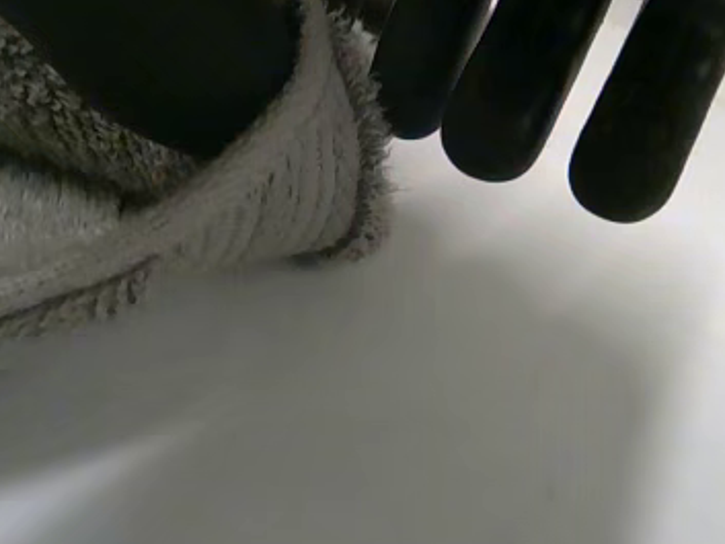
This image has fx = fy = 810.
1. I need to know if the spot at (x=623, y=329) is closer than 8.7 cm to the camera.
No
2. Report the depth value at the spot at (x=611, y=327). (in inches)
Maybe 7 in.
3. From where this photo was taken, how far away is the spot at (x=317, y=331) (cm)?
The spot at (x=317, y=331) sits about 16 cm away.
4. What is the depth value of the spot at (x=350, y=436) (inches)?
5 in.
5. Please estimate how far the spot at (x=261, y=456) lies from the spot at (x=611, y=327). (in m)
My estimate is 0.08 m.
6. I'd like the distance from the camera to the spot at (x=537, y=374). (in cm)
Depth: 15 cm.
